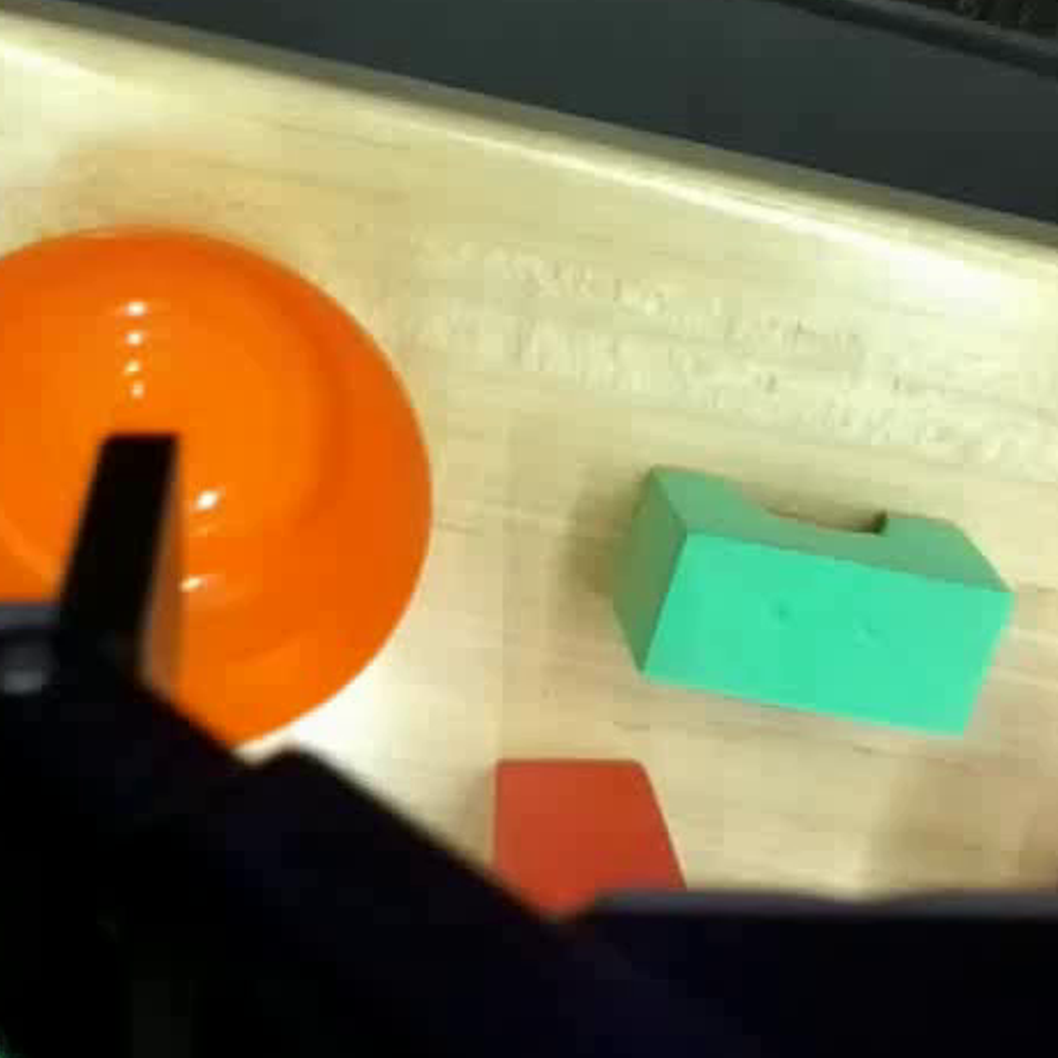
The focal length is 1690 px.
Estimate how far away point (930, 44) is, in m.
1.412
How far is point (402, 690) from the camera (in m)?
0.414
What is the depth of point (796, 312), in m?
0.383
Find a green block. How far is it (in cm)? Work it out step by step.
Location: (782, 611)
Edges: (620, 565), (996, 640)
Span in the image = sqrt((996 - 620)**2 + (640 - 565)**2) = 383 px
Physical span ~ 8.2 cm
Distance from the camera = focal length * physical span / span in the image = 1690 * 8.2 / 383 = 36.2 cm
